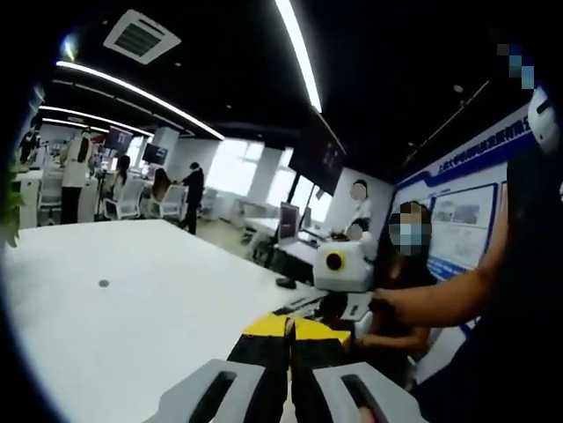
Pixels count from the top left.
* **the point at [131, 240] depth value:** 0.62 m
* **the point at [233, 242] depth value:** 3.30 m
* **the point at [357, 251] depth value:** 0.23 m
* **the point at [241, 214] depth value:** 4.53 m
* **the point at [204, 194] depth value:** 3.93 m
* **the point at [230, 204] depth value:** 4.61 m
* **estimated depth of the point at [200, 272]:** 0.65 m
